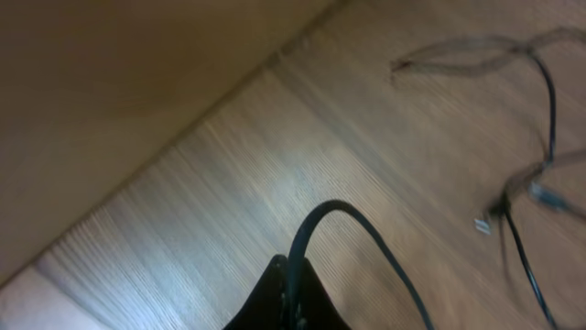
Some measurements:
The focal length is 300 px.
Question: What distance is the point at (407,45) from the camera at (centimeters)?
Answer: Its depth is about 29.9 cm.

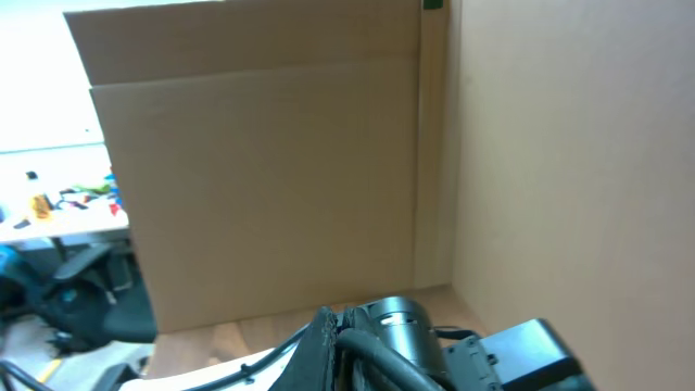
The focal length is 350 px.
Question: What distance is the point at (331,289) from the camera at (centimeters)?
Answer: Its depth is about 94.5 cm.

